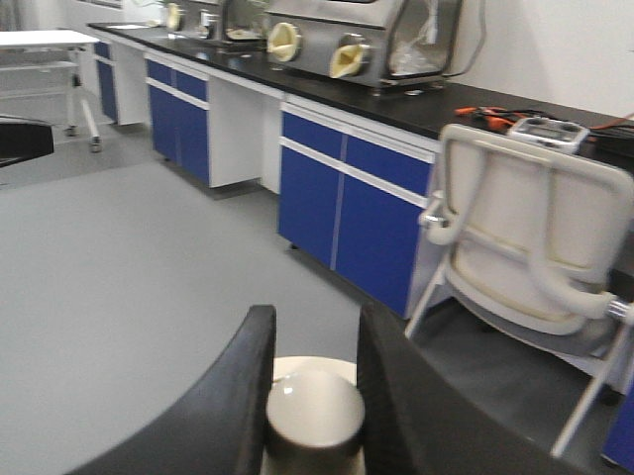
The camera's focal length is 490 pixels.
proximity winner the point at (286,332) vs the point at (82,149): point at (286,332)
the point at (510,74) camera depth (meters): 1.94
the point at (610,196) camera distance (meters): 0.89
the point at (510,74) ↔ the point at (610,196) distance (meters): 1.20
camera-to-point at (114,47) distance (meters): 3.38
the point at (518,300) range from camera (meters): 1.15
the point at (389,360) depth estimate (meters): 0.09
